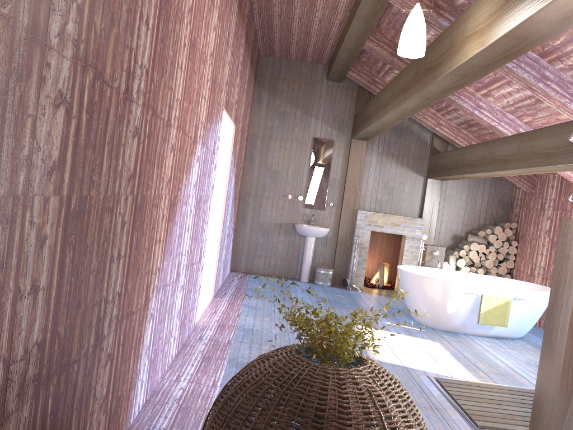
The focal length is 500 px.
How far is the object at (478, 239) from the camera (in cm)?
813.1
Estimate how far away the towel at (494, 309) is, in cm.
577.7
